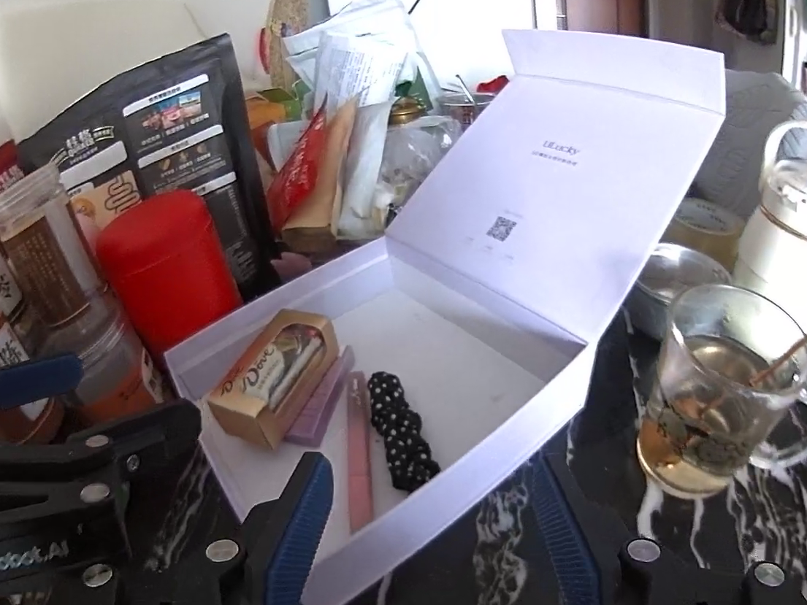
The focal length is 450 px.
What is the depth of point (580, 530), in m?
0.081
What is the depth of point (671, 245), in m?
0.355
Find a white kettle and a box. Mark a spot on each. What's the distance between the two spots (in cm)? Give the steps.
White kettle: at (797, 238), depth ≈ 23.9 cm
Box: at (242, 416), depth ≈ 26.2 cm
Gap across the image ≈ 40.1 cm
Depth gap = 26.2 − 23.9 = 2.3 cm
Distance = √(gap across the image² + depth gap²) = √(40.1² + 2.3²) = 40.2 cm
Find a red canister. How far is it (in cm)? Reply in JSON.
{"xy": [160, 254], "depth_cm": 27.9}
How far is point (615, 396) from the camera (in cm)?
30.9
